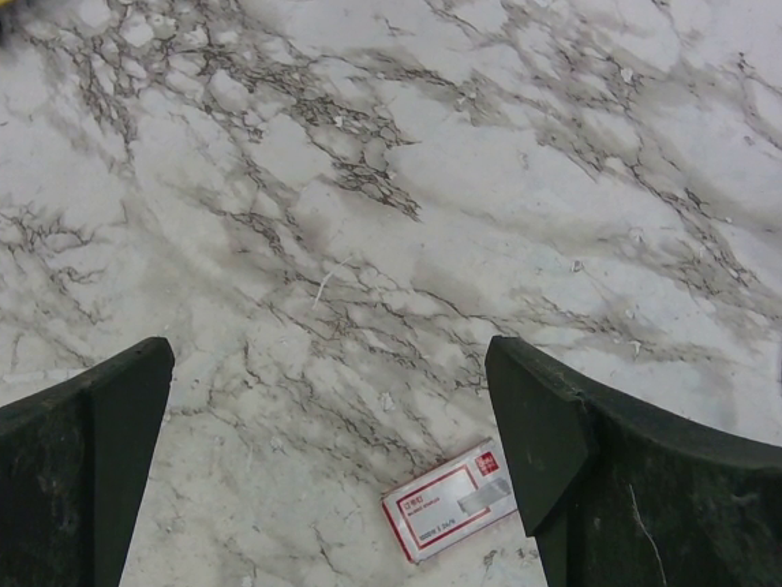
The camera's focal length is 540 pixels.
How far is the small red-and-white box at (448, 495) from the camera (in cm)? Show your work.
True size ~ 3.7 cm
Edges: (434, 469), (469, 534)
Size in pixels = sqrt((469 - 434)**2 + (534 - 469)**2) = 74 px
Distance from the camera = focal length * true size / size in pixels = 540 * 3.7 / 74 = 27.0 cm
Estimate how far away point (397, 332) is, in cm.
32.6
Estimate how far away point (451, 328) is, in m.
0.325
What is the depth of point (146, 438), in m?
0.130
